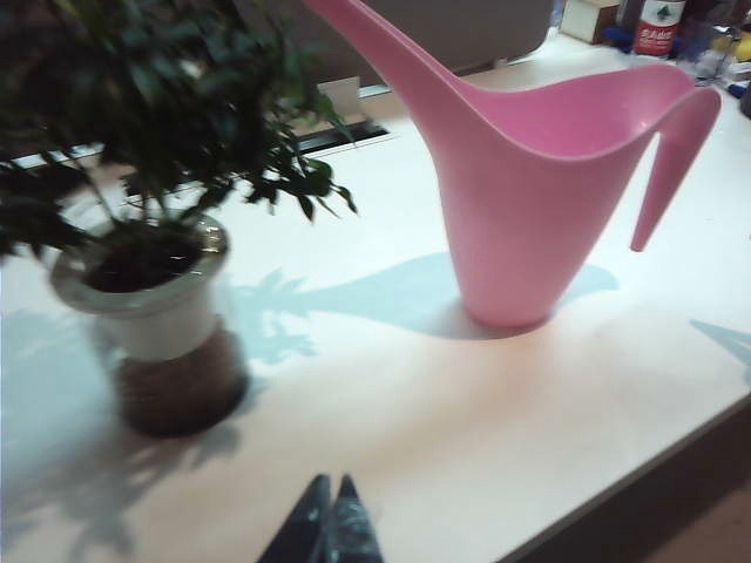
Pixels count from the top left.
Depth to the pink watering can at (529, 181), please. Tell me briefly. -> Estimated at 35.5 cm.
